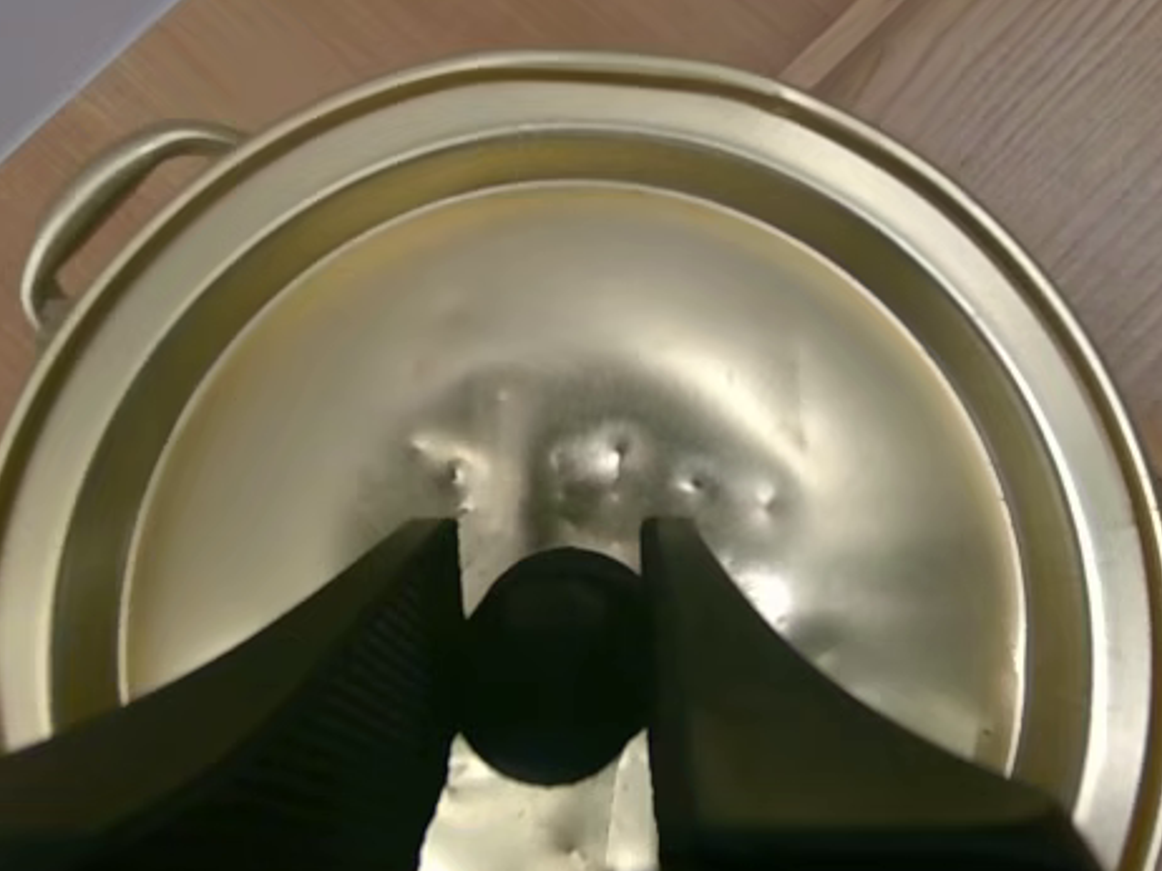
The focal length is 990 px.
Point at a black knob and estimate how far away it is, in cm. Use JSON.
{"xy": [559, 670], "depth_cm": 11.7}
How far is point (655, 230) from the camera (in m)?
0.149
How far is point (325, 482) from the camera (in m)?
0.148
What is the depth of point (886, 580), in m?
0.144
